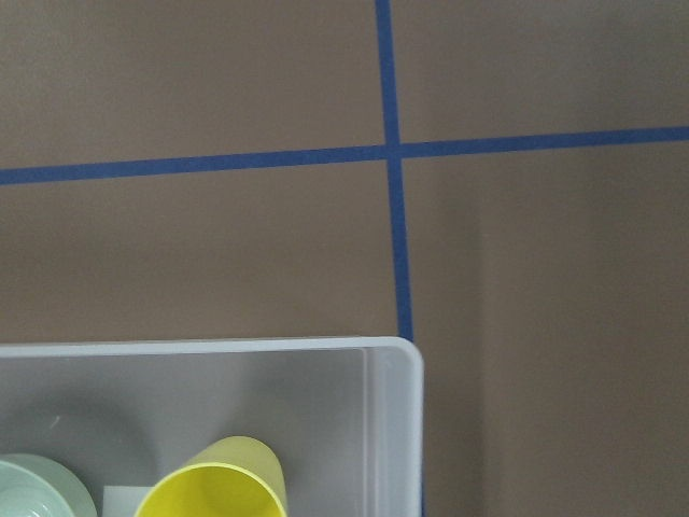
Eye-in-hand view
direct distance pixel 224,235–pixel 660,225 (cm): 29.8
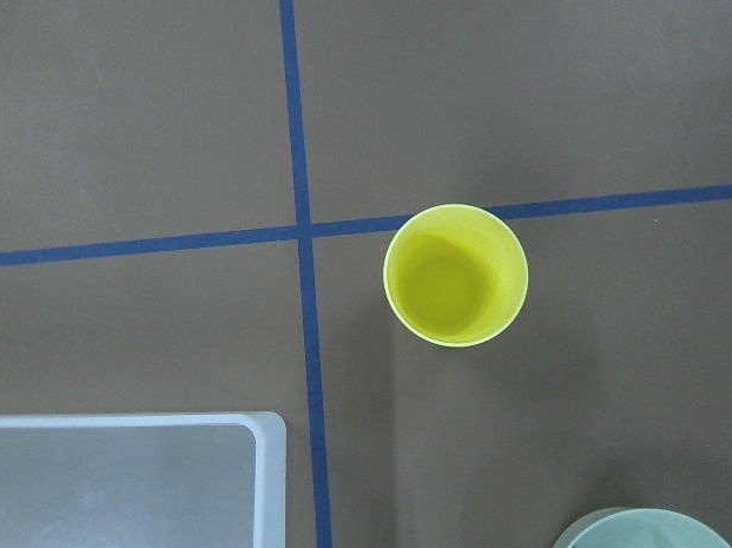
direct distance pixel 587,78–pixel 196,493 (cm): 38.9
